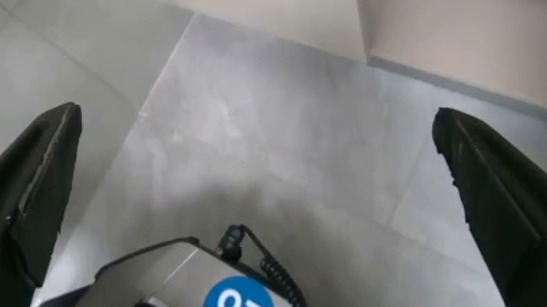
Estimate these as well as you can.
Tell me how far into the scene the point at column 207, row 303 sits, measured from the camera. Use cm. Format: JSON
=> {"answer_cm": 65.9}
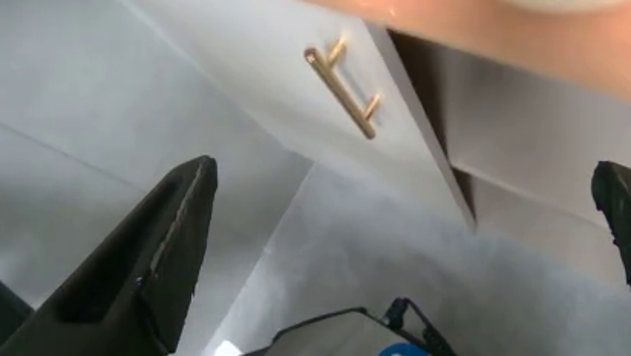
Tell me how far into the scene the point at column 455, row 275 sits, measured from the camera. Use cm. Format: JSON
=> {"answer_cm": 101.9}
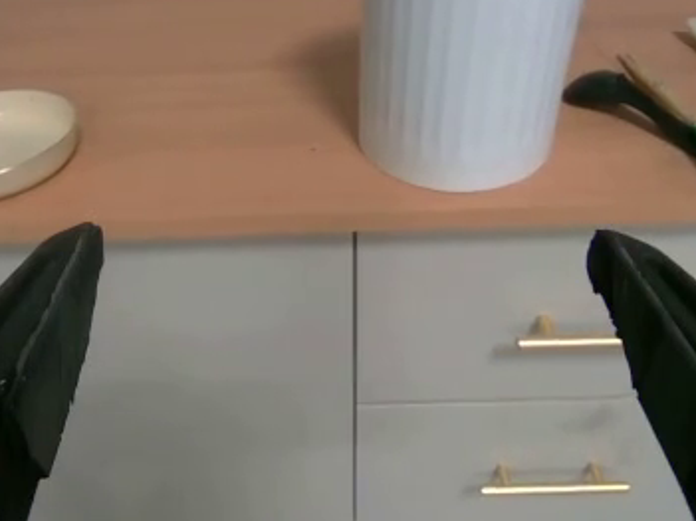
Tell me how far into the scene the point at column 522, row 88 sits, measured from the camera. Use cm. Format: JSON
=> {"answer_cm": 33.2}
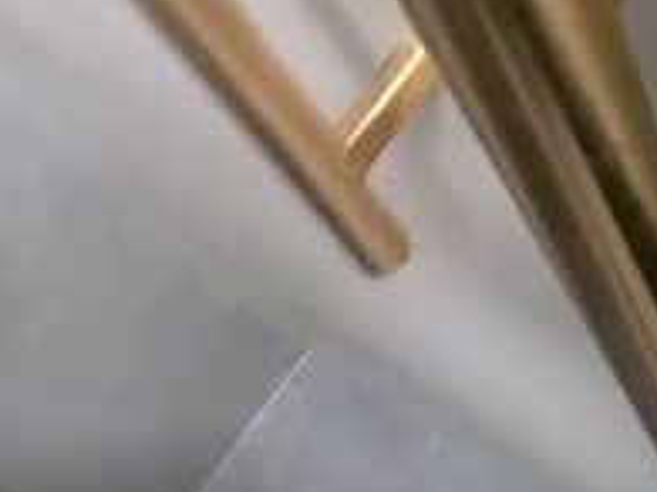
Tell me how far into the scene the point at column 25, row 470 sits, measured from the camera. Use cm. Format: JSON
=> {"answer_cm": 80.0}
